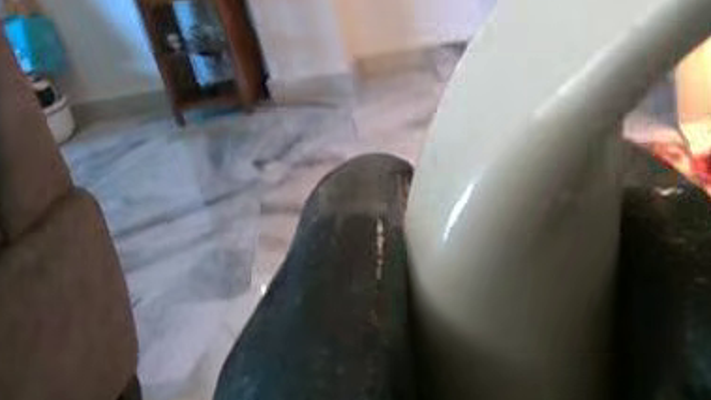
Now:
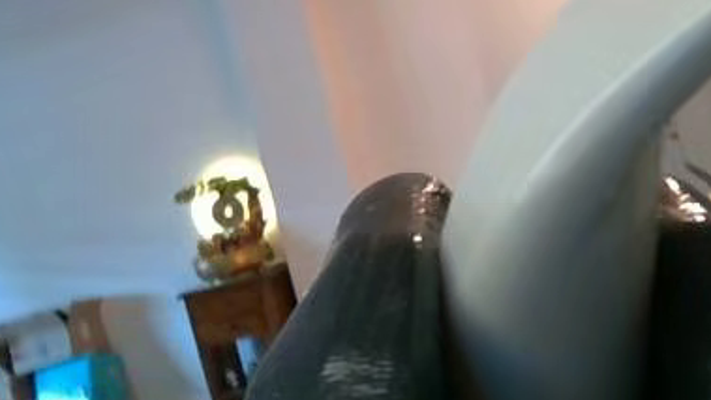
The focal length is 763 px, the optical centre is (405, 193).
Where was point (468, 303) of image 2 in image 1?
moved
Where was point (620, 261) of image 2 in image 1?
on the gripper
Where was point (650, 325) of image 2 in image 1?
on the gripper
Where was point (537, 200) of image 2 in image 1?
moved
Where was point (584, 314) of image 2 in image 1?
on the gripper
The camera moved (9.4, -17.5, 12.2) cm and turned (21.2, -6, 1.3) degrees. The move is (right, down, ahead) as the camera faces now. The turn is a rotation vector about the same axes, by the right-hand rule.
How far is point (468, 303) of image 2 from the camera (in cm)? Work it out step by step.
Same point in image 1: it moved, so can't triangulate
Depth ≈ 6.5 cm
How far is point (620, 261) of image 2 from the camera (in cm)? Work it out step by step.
Same point in image 1: it moves with the camera, so can't triangulate
Depth ≈ 6.1 cm
